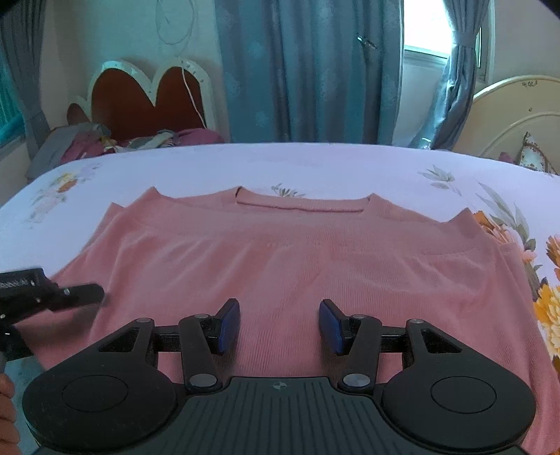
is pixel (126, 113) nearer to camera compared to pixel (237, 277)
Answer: no
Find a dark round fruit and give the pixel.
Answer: This image doesn't seem to have a dark round fruit in it.
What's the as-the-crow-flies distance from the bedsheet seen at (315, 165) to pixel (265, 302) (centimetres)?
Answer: 25.4 cm
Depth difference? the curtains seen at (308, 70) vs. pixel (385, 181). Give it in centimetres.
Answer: 68.5 cm
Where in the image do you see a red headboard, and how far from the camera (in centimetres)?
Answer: (140, 102), 128.2 cm
